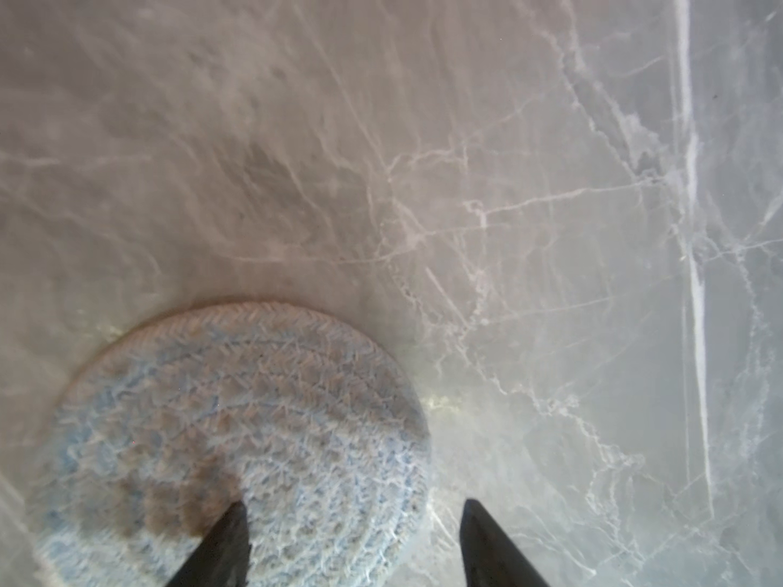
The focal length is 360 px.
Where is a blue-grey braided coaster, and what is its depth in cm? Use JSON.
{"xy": [248, 401], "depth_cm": 8.9}
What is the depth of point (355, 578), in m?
0.115
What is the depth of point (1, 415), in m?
0.081
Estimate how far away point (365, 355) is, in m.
0.097
